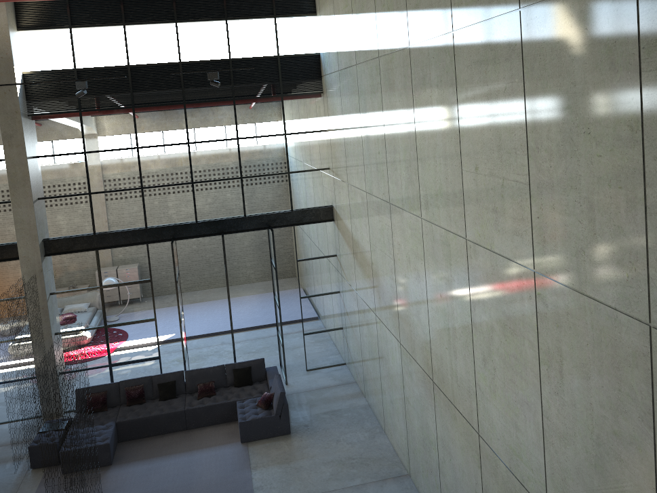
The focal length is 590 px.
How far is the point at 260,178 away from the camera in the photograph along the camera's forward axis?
1344 cm

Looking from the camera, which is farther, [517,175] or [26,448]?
[26,448]

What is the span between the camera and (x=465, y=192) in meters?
6.51

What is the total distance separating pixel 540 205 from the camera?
5.05 meters

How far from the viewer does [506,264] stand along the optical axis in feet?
19.2

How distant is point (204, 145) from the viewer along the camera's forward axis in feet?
42.8

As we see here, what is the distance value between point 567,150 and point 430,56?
2843 millimetres

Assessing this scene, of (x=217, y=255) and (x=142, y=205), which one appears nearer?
(x=142, y=205)

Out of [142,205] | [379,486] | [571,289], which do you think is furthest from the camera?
[142,205]

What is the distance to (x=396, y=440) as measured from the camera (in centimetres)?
1101

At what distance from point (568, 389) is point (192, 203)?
977 cm

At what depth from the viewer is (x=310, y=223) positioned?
1380cm

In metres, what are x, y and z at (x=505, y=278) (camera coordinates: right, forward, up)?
(1.73, 5.92, -0.30)

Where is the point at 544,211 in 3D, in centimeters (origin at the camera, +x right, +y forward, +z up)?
(182, 502, 29)

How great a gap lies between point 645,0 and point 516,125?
71.4 inches

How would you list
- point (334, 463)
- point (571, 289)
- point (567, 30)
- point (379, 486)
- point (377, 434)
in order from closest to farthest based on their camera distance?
point (567, 30), point (571, 289), point (379, 486), point (334, 463), point (377, 434)

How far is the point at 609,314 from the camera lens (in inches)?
173

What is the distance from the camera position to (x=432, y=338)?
8.29m

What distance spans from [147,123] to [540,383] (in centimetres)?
997

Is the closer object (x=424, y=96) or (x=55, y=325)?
(x=424, y=96)

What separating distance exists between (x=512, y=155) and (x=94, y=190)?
32.8ft

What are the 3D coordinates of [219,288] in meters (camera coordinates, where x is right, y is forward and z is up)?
(-3.90, 21.76, -1.47)

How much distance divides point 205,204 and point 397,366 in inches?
226
